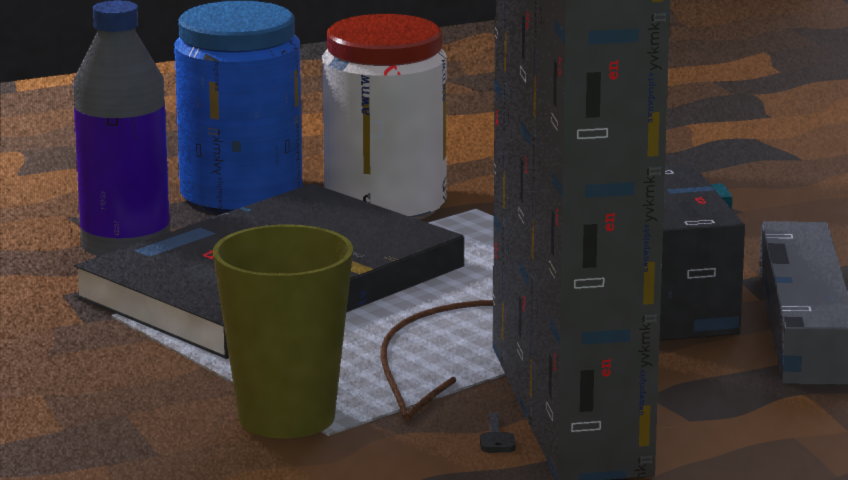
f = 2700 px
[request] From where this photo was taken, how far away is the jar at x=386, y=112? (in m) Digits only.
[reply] 1.88
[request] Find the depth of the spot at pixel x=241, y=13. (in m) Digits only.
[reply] 1.93
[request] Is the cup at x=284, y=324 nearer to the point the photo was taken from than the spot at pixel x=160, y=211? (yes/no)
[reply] yes
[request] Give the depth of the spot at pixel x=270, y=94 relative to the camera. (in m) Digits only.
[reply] 1.90
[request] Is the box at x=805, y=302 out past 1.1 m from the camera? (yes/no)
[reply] yes
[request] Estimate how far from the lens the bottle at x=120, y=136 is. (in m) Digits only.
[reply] 1.82
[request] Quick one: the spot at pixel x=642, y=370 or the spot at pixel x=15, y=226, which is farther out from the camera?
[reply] spot at pixel x=15, y=226
